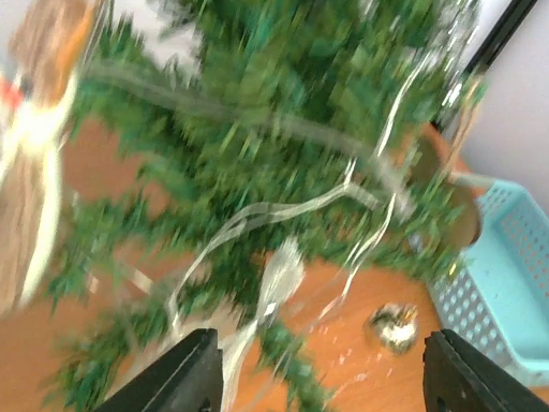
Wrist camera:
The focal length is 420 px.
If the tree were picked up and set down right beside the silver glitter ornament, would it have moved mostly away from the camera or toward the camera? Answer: away from the camera
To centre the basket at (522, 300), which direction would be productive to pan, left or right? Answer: right
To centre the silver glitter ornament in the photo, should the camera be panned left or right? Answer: right
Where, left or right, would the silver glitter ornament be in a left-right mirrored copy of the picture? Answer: left
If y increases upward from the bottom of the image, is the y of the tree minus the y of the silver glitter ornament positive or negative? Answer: positive
